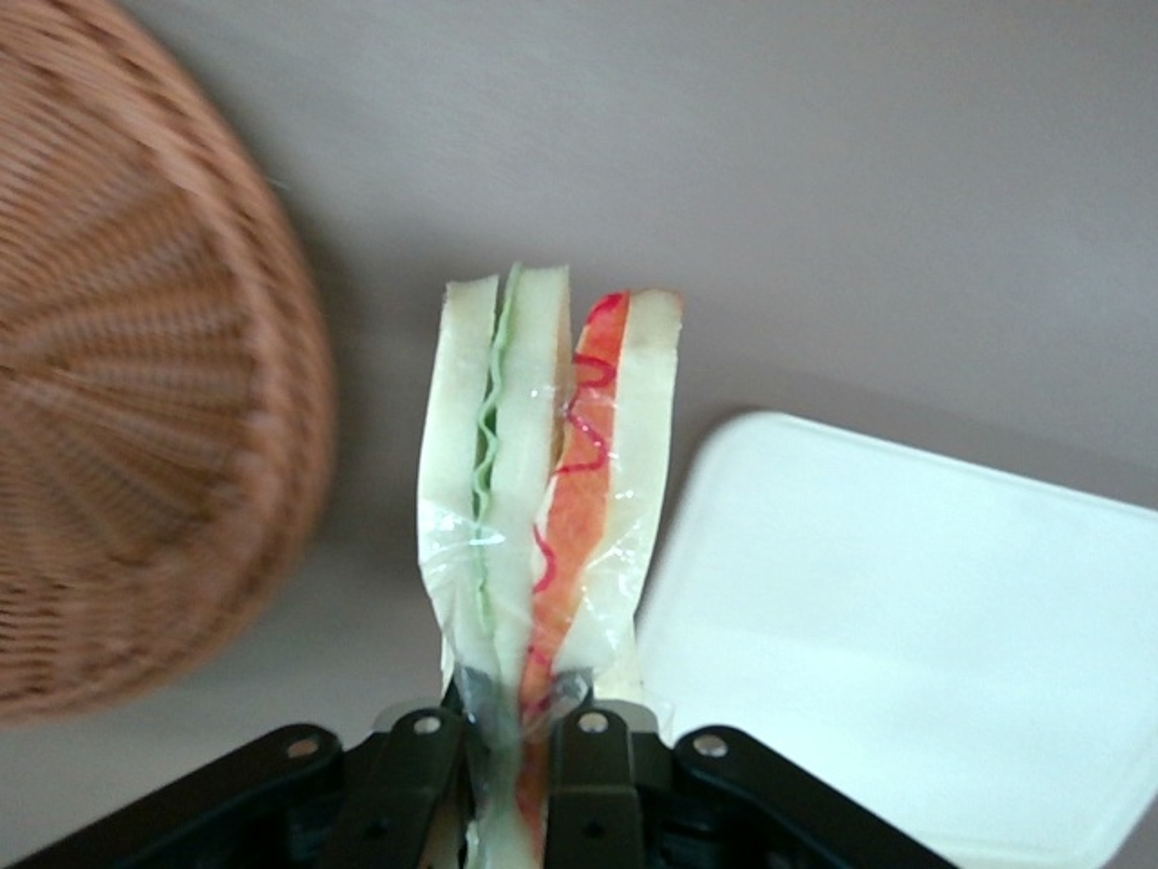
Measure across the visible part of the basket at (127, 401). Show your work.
Actual size ≈ 22.4 cm
Opposite edges: (167, 53), (167, 678)
Size in the image = 678 - 53 = 625 px
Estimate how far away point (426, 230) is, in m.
0.282
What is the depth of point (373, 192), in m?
0.275
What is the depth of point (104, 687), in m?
0.281
